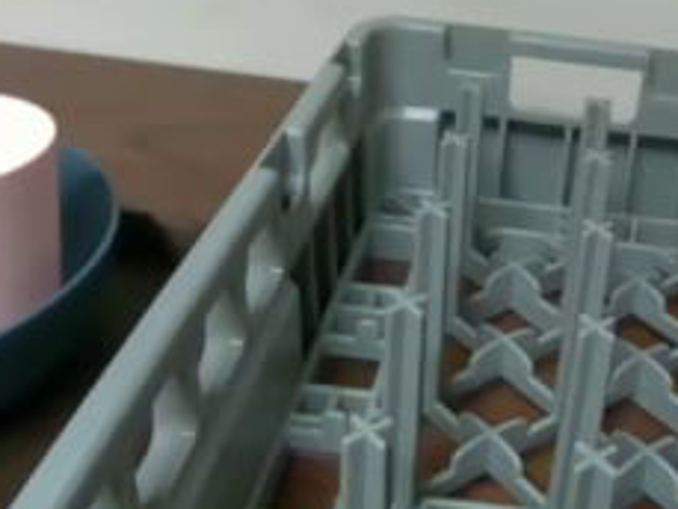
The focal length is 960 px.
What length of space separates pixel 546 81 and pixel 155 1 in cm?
24.4

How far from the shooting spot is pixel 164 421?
10.04 inches

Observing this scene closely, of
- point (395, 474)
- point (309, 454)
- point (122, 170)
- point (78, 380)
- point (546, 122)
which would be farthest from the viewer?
point (122, 170)

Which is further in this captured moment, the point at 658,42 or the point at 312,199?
the point at 658,42

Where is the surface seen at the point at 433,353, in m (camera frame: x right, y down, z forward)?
(0.034, 0.035, 0.344)

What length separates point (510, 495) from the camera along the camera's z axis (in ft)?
1.021

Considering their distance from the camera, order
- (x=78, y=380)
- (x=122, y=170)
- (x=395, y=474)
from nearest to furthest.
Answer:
(x=395, y=474)
(x=78, y=380)
(x=122, y=170)

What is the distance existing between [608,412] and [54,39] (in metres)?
0.458

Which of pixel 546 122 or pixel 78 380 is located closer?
pixel 78 380

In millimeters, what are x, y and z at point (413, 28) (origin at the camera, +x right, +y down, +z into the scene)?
(33, -97, 415)

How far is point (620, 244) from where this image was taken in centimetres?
42.7

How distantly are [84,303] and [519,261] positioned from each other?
0.177m

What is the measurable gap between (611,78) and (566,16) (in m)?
0.048

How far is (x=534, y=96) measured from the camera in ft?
1.938

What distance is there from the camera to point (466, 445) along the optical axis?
1.046 feet

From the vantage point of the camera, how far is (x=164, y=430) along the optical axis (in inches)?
10.04

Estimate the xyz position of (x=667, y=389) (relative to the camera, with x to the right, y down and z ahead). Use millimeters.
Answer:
(123, 51, 347)

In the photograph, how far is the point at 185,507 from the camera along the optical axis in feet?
0.836

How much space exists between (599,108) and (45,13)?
387 millimetres

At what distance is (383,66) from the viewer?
1.374ft

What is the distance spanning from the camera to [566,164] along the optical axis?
433mm

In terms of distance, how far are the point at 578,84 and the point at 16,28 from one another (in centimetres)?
35.6

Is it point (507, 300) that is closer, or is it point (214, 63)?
point (507, 300)
